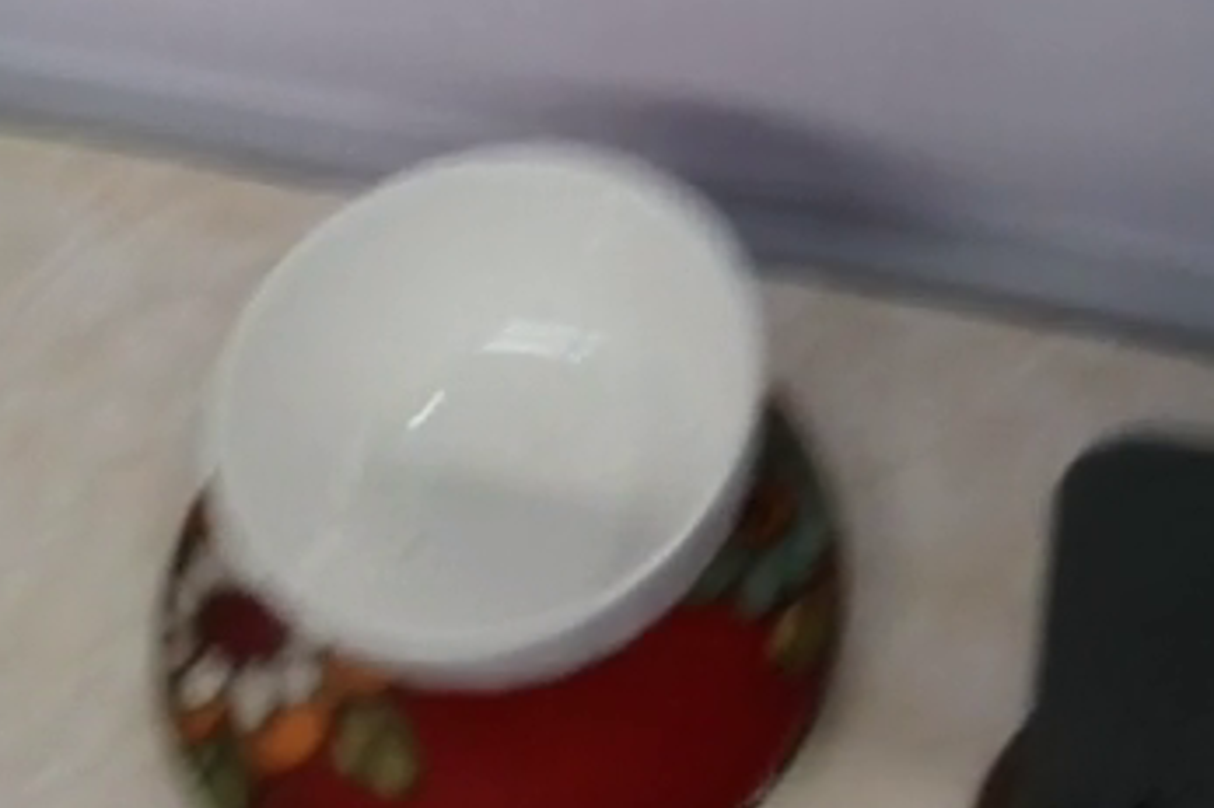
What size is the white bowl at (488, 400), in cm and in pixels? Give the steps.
Actual span ≈ 11.6 cm
Opposite edges: (211, 416), (757, 416)
Span in pixels = 757 − 211 = 546 px
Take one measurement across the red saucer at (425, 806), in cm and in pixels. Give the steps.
Actual span ≈ 15.1 cm
Opposite edges: (178, 747), (837, 636)
Span in pixels = √((837 − 178)² + (747 − 636)²) = 668 px
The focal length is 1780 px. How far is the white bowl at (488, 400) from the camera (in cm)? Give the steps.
Distance = focal length × actual span ÷ span in pixels = 1780 × 11.6 ÷ 546 = 37.8 cm
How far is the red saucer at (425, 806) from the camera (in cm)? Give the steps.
Distance = focal length × actual span ÷ span in pixels = 1780 × 15.1 ÷ 668 = 40.2 cm
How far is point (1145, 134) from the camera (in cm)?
41.3
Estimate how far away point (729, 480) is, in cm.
34.7
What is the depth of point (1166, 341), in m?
0.429
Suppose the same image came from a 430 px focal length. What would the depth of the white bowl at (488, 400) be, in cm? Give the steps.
Distance = focal length × actual span ÷ span in pixels = 430 × 11.6 ÷ 546 = 9.1 cm
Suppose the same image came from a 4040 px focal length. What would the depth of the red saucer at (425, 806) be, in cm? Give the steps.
Distance = focal length × actual span ÷ span in pixels = 4040 × 15.1 ÷ 668 = 91.3 cm
